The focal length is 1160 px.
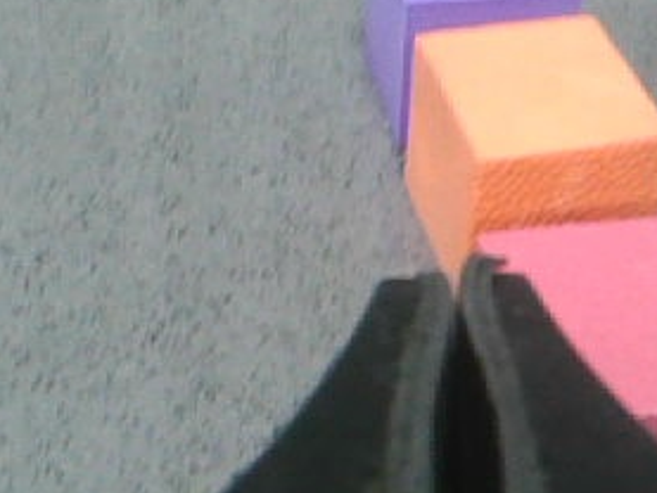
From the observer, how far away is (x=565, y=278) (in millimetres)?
273

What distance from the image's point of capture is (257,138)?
0.408 meters

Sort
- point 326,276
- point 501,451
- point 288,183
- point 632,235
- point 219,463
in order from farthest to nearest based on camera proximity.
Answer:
point 288,183
point 326,276
point 219,463
point 632,235
point 501,451

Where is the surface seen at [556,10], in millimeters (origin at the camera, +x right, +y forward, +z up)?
(75, 374, 77)

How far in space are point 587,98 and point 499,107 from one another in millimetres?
26

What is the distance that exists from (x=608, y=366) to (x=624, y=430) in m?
0.170

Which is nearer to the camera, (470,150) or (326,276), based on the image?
(470,150)

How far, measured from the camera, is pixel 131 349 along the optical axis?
0.338 metres

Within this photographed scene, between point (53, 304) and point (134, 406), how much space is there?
1.83 inches

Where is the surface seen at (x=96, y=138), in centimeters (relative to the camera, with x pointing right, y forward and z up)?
(-7.9, 40.8, 3.7)

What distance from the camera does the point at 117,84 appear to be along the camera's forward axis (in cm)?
43.1

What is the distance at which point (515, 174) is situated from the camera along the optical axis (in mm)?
309

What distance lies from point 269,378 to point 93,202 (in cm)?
9.4

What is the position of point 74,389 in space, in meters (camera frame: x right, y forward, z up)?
(-0.067, 0.328, -0.037)

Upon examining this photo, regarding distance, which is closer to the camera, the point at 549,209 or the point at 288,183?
the point at 549,209

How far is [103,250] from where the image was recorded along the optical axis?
1.204ft

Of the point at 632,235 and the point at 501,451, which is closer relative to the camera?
the point at 501,451

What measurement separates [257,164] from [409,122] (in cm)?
5.3

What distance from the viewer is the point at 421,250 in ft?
1.204

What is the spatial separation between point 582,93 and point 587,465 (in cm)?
25.7

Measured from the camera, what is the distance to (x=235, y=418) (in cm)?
32.0

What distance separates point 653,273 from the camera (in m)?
0.273

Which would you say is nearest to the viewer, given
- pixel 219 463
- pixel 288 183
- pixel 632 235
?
pixel 632 235
